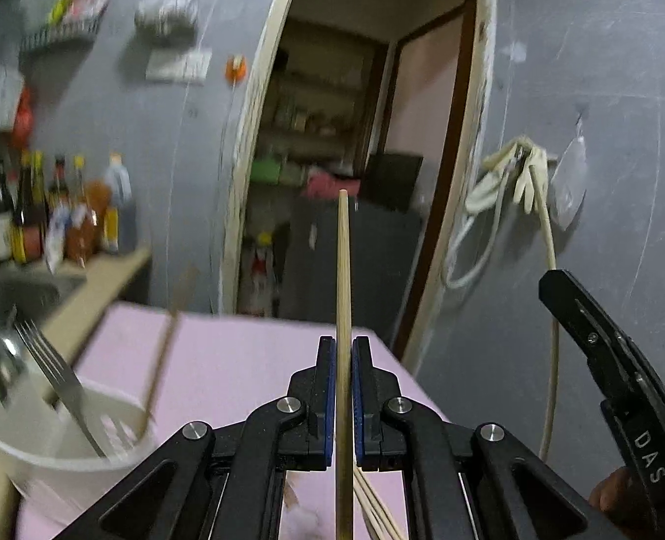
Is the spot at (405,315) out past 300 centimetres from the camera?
no
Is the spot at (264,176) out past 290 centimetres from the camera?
no
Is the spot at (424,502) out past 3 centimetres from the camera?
yes
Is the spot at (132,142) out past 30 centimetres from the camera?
yes
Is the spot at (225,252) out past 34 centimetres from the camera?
yes
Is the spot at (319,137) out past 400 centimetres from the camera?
no
